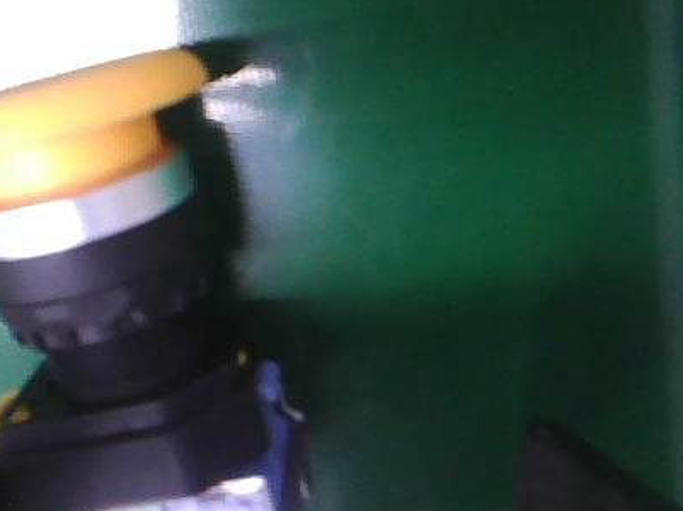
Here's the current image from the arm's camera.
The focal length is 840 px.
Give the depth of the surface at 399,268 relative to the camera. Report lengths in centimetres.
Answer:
12.8 cm.
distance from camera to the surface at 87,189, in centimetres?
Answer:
9.1 cm.
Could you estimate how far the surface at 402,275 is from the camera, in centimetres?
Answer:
12.9 cm.
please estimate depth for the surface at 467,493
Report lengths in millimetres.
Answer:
138 mm.
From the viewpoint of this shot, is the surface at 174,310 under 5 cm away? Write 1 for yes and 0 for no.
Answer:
0
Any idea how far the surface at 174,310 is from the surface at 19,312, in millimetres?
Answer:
18 mm.
